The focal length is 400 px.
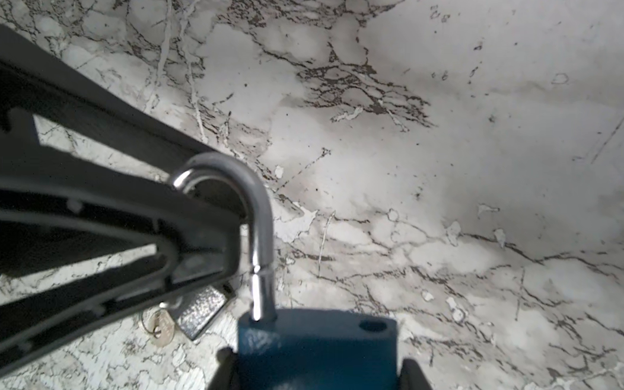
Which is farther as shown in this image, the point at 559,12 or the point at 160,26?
the point at 160,26

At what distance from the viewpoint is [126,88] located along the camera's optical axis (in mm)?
227

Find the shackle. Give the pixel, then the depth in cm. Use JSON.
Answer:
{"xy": [260, 216], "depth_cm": 9.6}

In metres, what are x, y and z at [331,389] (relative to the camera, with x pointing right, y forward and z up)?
(0.004, 0.088, -0.038)

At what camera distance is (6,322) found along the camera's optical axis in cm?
9.1

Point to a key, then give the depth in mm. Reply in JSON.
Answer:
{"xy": [162, 326], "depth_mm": 213}

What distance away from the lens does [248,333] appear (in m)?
0.092

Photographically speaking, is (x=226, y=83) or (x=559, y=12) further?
(x=226, y=83)

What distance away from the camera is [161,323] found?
212mm

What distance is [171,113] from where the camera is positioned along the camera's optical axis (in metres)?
0.218

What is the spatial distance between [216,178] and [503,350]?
0.139 meters

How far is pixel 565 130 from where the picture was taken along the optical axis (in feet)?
0.525

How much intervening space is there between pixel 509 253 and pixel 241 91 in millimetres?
145

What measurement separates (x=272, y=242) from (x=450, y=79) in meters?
0.121

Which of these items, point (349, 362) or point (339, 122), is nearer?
point (349, 362)

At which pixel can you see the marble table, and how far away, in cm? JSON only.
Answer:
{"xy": [545, 61], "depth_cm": 16.2}

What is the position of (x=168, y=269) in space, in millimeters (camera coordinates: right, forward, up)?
(-32, 93, -15)

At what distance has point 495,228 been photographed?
16.8 cm

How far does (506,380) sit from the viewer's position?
167mm

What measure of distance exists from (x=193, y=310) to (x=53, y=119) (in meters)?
0.124
